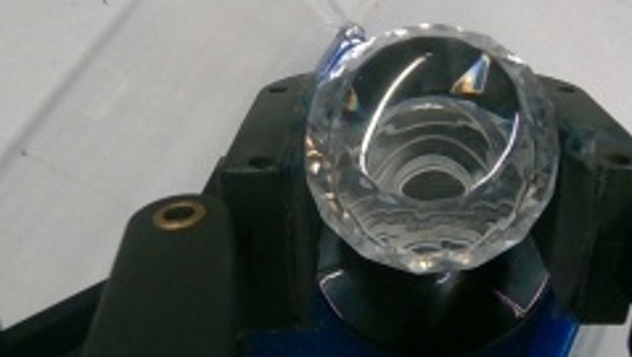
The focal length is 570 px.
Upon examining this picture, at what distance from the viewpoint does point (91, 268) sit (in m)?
0.159

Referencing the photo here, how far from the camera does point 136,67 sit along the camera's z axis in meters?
0.179

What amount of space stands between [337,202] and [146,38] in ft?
0.371

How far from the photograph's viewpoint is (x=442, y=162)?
10.1 centimetres

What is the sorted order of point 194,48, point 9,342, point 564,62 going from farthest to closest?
point 194,48 > point 564,62 > point 9,342

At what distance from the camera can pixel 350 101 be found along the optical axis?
0.104m

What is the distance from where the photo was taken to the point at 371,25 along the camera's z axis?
170mm

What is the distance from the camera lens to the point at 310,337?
0.130 meters

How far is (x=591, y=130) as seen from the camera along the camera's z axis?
0.087 m

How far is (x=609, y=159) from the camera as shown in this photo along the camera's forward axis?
79 millimetres

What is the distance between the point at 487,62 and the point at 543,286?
0.154 feet

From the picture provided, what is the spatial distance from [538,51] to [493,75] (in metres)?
0.069

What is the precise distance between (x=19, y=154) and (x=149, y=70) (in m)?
0.043

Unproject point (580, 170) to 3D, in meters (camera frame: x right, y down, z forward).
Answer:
(0.040, -0.001, 0.082)

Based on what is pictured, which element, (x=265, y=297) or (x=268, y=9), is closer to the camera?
(x=265, y=297)

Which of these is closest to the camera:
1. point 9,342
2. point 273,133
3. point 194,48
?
point 9,342

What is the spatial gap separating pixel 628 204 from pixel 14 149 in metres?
0.164

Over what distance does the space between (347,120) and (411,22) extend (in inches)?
3.06

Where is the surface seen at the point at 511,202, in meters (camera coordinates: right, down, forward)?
(0.032, 0.004, 0.091)

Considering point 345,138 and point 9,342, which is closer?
point 9,342

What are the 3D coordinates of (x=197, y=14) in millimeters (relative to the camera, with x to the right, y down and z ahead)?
(-36, -51, 182)

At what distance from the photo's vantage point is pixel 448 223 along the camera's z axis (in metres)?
0.091

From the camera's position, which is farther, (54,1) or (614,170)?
(54,1)
